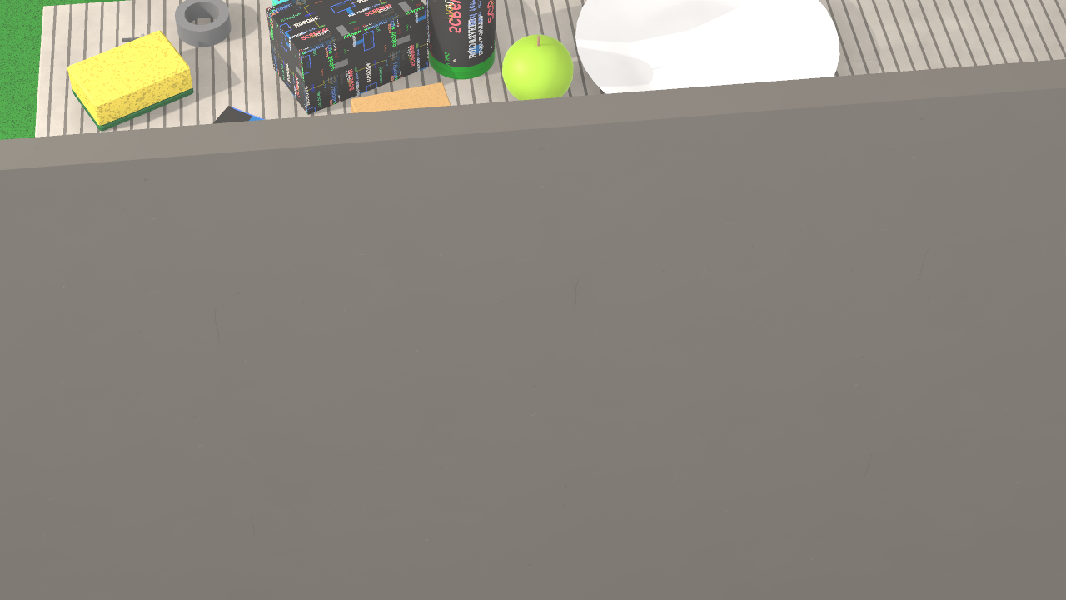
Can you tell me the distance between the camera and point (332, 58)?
1.608 m

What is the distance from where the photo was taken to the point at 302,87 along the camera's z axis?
63.76 inches

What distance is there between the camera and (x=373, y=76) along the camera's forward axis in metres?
1.651

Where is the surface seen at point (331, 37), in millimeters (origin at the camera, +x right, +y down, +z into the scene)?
(-174, -227, 1599)

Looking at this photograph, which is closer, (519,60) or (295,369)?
(295,369)

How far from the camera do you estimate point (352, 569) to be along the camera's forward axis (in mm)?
1162

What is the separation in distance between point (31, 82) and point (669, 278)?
2.234m

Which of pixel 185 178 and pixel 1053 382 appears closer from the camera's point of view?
pixel 185 178

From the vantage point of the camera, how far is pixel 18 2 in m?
3.128

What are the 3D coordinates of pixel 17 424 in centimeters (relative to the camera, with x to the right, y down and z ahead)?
(-28.1, 6.8, 100.7)

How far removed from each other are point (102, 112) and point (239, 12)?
18.7 cm

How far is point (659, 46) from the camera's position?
5.578 feet

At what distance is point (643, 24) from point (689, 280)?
77.4 cm

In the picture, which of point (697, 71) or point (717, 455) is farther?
point (697, 71)

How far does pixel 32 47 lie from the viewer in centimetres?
305.7

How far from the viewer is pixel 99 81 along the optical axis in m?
1.616

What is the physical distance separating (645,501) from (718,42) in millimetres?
675
